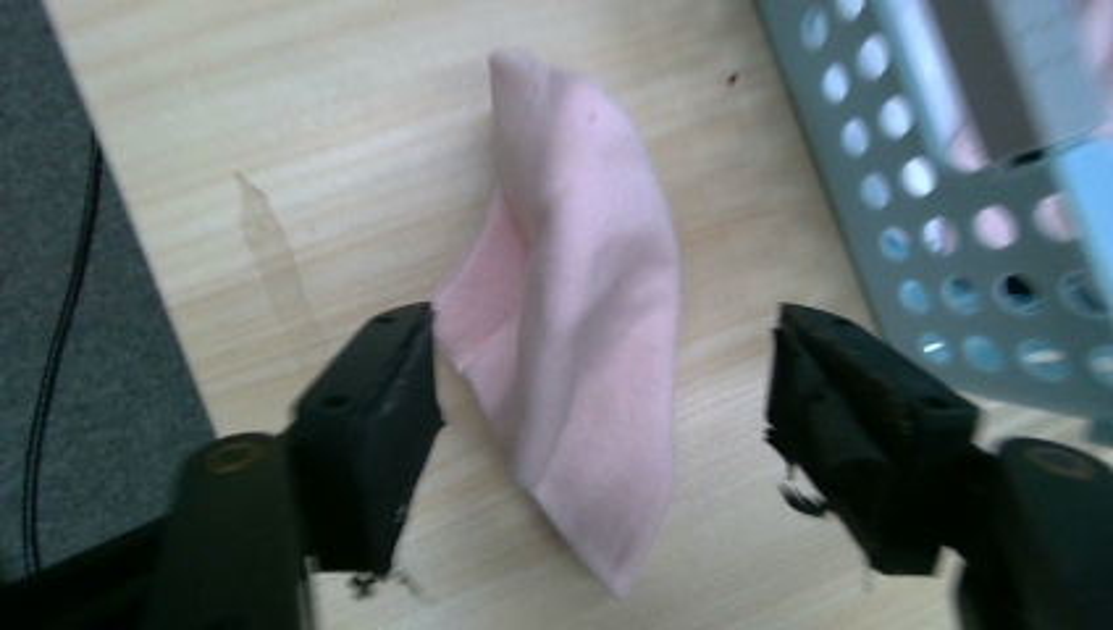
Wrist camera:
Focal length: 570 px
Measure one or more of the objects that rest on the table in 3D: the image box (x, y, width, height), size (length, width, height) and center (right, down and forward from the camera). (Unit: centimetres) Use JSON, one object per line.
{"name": "pink cloth", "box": [433, 52, 247, 544], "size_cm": [14.5, 6.8, 2.1], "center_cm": [0.1, 0.6, 15.4]}

